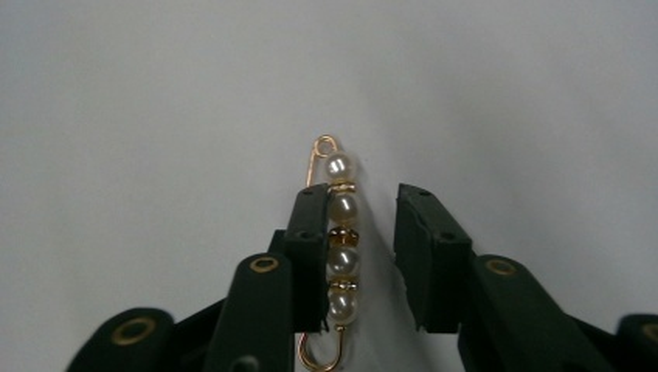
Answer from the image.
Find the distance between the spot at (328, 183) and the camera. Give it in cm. 11.9
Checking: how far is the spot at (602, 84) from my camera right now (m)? 0.119
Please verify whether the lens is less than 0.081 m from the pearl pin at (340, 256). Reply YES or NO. NO
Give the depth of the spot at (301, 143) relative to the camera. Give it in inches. 4.9
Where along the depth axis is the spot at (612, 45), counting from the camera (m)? 0.121
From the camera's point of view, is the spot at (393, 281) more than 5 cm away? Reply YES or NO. YES
